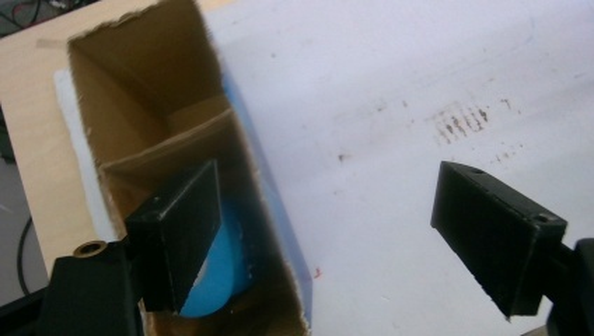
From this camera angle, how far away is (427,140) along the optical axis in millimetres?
362

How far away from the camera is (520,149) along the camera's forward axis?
35.8 centimetres

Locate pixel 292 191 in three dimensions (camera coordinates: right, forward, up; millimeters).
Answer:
(-6, 357, -27)

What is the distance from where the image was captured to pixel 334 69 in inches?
14.91

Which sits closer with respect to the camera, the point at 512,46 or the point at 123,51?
the point at 123,51

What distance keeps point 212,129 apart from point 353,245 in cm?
21.8

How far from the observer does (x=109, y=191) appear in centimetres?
19.8

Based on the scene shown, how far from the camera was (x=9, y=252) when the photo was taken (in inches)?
40.48

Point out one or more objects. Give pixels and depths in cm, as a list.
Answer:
- blue bottle [213, 276]: 18.3 cm

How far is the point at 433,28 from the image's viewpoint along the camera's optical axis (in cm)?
38.4

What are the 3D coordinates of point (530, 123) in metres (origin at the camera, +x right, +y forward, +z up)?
(0.280, 0.362, 0.053)

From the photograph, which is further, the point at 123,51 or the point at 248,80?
the point at 248,80

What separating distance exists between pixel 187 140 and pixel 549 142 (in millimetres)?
405

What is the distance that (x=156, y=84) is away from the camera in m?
0.30

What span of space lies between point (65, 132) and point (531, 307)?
0.49m

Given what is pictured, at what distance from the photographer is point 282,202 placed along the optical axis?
13.98 inches

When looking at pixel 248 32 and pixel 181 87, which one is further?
pixel 248 32

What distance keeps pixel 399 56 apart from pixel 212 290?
34.1 cm
